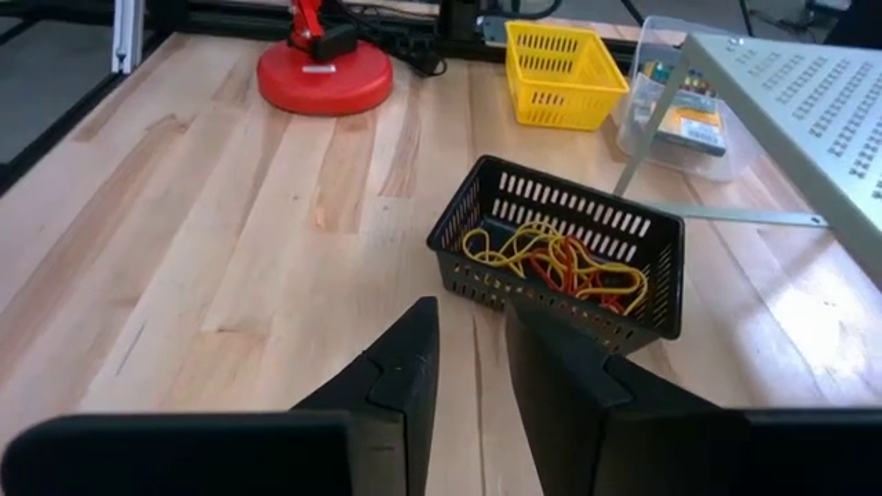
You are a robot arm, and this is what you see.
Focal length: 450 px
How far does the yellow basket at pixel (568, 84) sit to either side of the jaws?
11.9 cm right

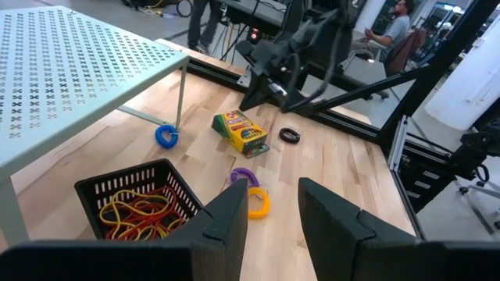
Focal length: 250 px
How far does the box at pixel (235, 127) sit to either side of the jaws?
4.5 cm left

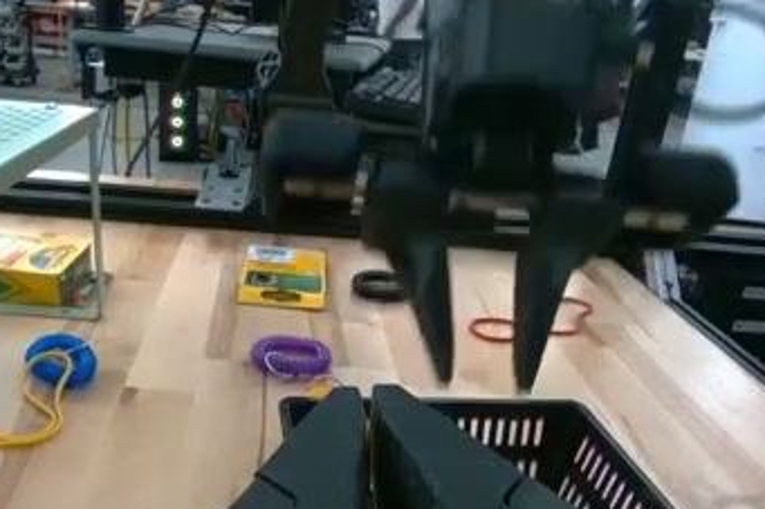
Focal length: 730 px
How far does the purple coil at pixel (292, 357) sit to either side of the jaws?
1.8 cm left

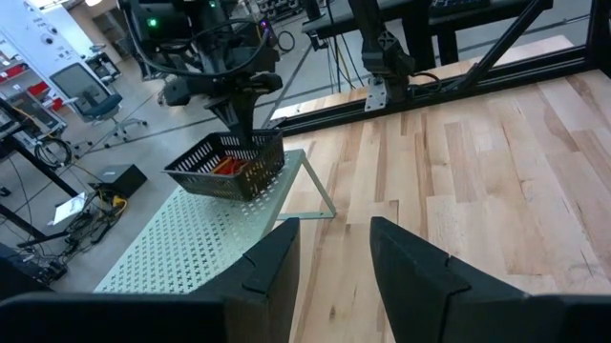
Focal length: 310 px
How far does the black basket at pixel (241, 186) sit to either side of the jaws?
9.8 cm left

